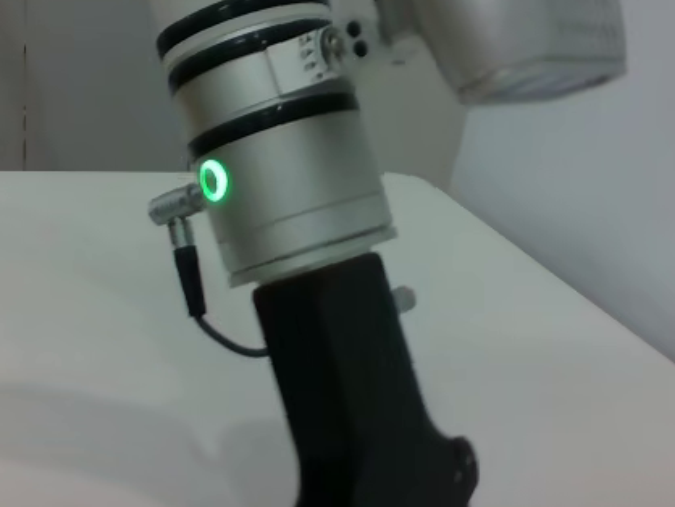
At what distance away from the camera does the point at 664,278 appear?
2.267ft

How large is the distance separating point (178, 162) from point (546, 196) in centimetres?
124.5

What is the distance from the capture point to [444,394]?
1.846 feet

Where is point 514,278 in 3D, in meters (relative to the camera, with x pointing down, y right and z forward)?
(0.018, 0.130, 0.728)

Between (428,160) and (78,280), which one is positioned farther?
(428,160)

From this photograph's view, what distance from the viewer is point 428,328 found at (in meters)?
0.635

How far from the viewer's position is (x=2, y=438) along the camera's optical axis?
46.1 cm

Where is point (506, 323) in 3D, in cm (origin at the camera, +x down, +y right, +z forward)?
(4.7, 11.2, 65.9)

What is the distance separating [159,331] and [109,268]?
9.0 centimetres

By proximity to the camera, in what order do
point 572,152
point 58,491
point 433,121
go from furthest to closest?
1. point 433,121
2. point 572,152
3. point 58,491

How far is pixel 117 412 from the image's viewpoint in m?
0.496

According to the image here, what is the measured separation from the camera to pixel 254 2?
283 millimetres

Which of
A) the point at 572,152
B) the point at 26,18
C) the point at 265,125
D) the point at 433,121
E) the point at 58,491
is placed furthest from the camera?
the point at 26,18

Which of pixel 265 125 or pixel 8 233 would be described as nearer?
pixel 265 125

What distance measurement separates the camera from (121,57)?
1809 millimetres

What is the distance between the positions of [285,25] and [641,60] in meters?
0.484

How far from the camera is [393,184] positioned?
2.899 feet

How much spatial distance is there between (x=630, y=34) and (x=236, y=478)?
0.446 m

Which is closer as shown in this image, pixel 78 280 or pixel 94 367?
pixel 94 367

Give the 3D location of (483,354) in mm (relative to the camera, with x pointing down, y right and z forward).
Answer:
(63, 91, 616)

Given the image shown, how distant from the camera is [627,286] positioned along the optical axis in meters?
0.724

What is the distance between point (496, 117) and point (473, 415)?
381 mm

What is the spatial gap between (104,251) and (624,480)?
364 mm
